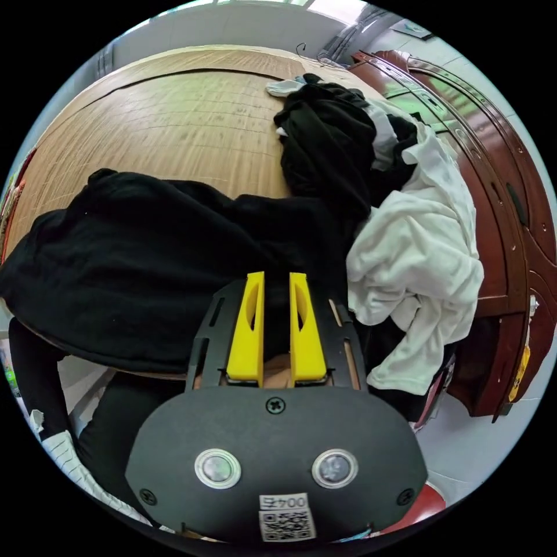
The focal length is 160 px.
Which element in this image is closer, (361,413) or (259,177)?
(361,413)

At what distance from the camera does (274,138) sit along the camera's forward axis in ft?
0.863

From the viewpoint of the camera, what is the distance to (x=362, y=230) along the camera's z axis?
20.0cm

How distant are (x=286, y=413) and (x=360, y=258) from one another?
20.7 cm

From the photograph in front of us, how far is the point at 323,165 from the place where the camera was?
188 mm

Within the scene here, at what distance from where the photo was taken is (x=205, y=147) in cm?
21.6

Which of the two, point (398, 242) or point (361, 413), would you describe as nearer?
point (361, 413)

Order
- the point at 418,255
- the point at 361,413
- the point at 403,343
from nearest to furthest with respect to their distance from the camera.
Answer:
1. the point at 361,413
2. the point at 418,255
3. the point at 403,343

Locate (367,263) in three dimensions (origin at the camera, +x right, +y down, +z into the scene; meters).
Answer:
(0.115, -0.027, 0.197)

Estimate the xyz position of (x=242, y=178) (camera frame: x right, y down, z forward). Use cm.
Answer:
(-6.3, -17.4, 23.3)

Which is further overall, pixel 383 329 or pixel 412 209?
pixel 383 329

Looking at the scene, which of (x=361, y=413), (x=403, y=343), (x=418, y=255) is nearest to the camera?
(x=361, y=413)

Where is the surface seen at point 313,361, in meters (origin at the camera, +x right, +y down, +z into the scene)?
(0.015, 0.034, 0.066)

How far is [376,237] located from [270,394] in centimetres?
20.7

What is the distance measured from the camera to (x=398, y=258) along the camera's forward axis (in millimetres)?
166

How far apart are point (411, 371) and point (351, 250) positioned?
0.226m

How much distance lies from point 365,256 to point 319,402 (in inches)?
7.80

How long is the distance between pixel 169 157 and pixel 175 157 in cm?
1.2

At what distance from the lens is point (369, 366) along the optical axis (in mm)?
236

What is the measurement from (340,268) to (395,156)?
0.228 metres

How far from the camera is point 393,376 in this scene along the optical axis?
20.5 cm

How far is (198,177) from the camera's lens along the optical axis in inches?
8.27

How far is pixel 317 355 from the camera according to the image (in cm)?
6.8
